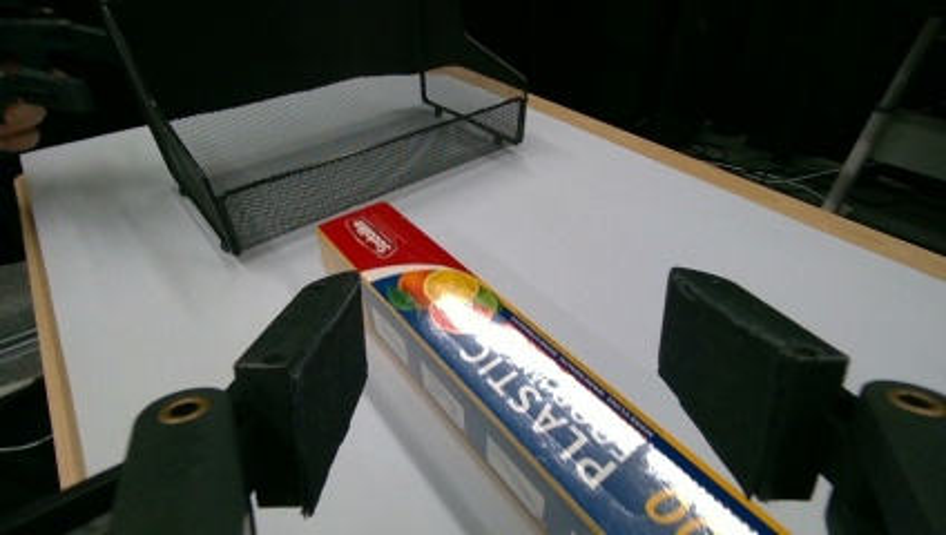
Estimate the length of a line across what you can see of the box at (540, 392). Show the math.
True size ≈ 6.5 cm
Endpoints: (484, 461), (572, 354)
Size in the image = √((572 − 484)² + (461 − 354)²) = 139 px
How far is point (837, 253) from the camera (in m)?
0.384
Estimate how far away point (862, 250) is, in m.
0.386
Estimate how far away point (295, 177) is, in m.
0.356
